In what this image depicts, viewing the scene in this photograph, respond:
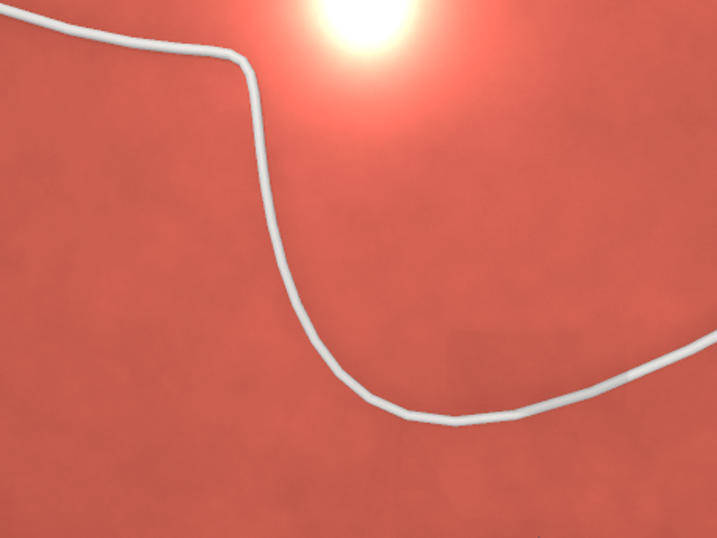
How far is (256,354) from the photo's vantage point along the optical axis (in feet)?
1.231

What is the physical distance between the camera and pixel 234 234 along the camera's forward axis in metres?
0.364

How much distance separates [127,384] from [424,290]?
0.184 metres

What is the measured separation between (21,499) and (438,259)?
0.302 meters

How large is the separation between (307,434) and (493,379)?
110mm

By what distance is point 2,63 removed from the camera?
1.182 ft

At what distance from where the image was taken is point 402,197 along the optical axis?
1.151ft

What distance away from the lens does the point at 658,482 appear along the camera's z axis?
364 millimetres

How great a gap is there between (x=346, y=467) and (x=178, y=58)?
244mm

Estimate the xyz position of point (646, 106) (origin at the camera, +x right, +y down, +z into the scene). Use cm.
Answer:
(14.0, -7.9, 33.1)

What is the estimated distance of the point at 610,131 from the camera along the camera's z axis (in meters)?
0.335

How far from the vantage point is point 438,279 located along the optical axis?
357 millimetres

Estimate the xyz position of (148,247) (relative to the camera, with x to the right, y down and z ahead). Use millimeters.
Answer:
(-118, -12, 370)

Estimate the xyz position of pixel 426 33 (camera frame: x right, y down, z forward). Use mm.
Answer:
(33, -117, 335)

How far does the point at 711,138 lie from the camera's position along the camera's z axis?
0.331m

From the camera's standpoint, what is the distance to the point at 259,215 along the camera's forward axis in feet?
1.183
